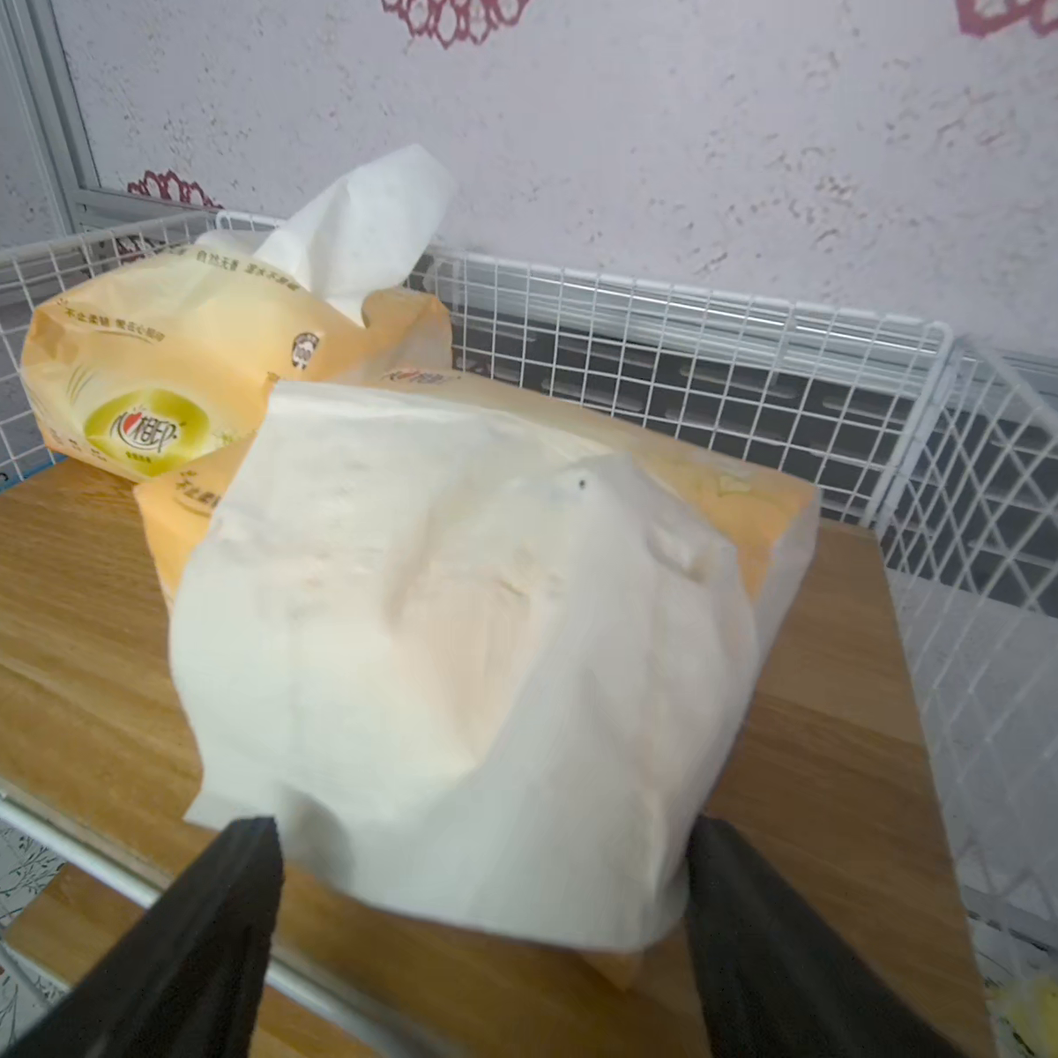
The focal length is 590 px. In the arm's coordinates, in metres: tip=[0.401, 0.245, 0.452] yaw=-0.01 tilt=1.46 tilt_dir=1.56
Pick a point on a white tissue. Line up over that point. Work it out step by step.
White tissue: at (352, 244)
Spot straight below the gripper: (480, 856)
Error right in the image ≈ -0.049 m
Error up in the image ≈ 0.177 m
Image right, in the arm's axes = (cos(yaw), sin(yaw)) = (cos(-0.01), sin(-0.01)) = (1.000, -0.010)
Image up, in the arm's axes = (-sin(yaw), cos(yaw)) = (0.010, 1.000)
Move = error right × image right + error up × image up = -0.049 × (1.000, -0.010) + 0.177 × (0.010, 1.000) = (-0.047, 0.177) m
Target = tip + move = (0.401, 0.245) + (-0.047, 0.177) = (0.354, 0.422) m
Length of the move = √((-0.047)² + 0.177²) = 0.183 m
Lined up before moving (within 0.02 m)? 0.183 ≥ 0.02, so no
